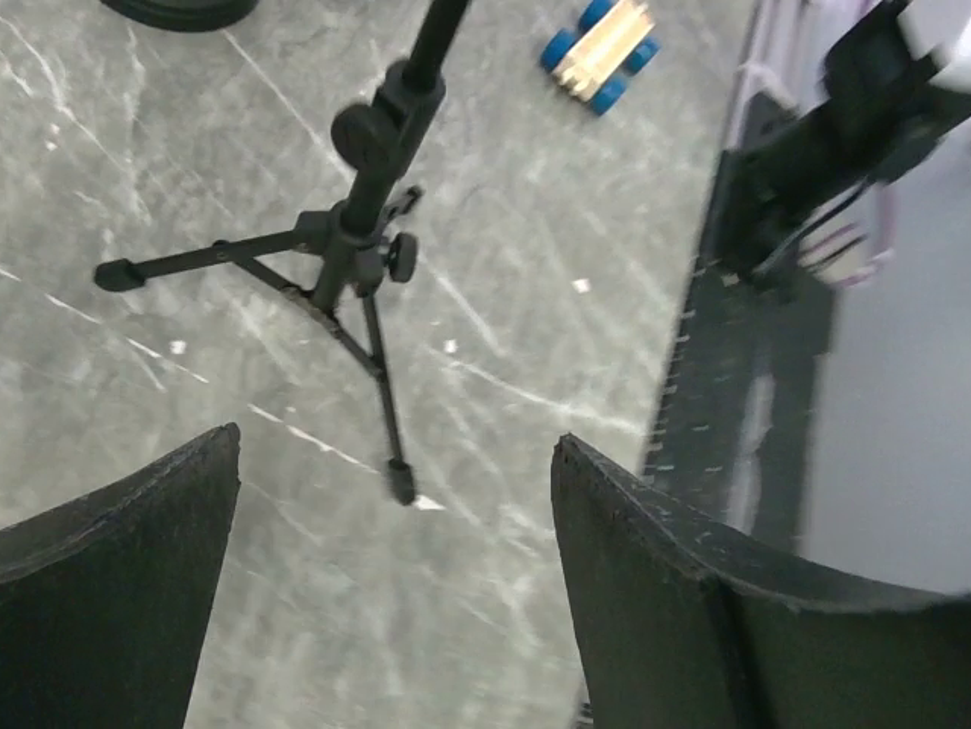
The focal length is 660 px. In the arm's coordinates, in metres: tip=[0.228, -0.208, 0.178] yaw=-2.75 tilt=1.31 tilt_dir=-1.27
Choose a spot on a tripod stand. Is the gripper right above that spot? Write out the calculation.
Tripod stand: pixel (381, 128)
Going straight down, the gripper lands at: (279, 544)
Gap right in the image ≈ -0.006 m, ignoring height (the point only appears right of the landing spot because of the viewpoint)
Gap up in the image ≈ 0.096 m
Image right, in the arm's axes = (cos(yaw), sin(yaw)) = (cos(-2.75), sin(-2.75)) = (-0.924, -0.382)
Image up, in the arm's axes = (-sin(yaw), cos(yaw)) = (0.382, -0.924)
Move = gap right × image right + gap up × image up = -0.006 × (-0.924, -0.382) + 0.096 × (0.382, -0.924) = (0.042, -0.086) m
Goal = tip + move = (0.228, -0.208) + (0.042, -0.086) = (0.270, -0.294) m
Distance to move = √(0.042² + (-0.086)²) = 0.096 m
Lined up (within 0.02 m)? 0.096 ≥ 0.02, so no
